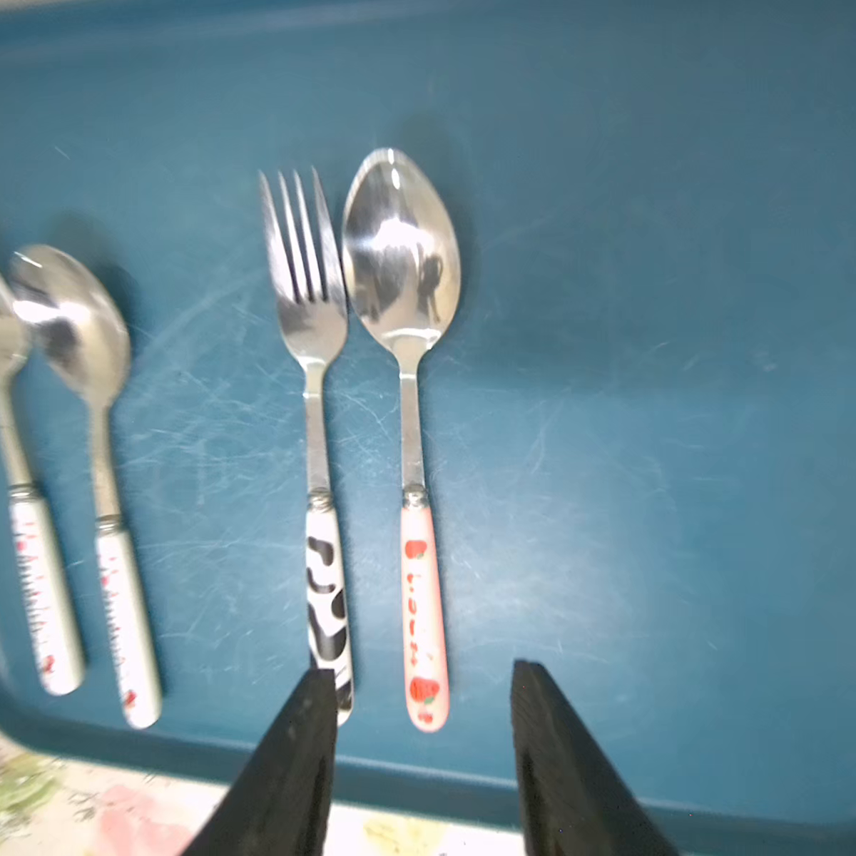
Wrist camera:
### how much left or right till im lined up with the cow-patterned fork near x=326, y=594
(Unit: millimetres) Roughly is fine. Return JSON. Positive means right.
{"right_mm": -35}

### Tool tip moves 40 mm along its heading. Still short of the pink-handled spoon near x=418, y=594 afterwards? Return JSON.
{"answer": true}

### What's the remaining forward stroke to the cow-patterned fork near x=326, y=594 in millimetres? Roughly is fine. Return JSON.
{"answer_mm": 68}

